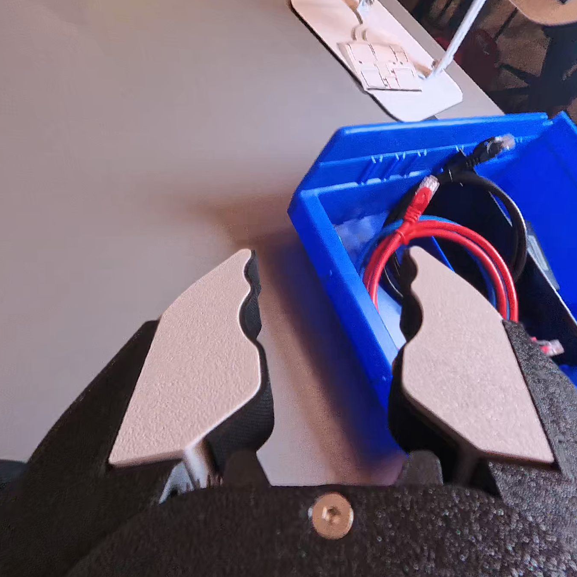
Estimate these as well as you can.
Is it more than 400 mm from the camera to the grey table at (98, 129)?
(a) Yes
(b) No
b
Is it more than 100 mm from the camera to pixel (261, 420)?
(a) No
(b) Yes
a
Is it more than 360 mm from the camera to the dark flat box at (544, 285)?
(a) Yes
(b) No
b
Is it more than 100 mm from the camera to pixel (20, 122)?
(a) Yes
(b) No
a
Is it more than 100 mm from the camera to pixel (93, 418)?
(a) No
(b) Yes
a
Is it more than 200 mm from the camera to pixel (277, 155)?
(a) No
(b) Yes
b
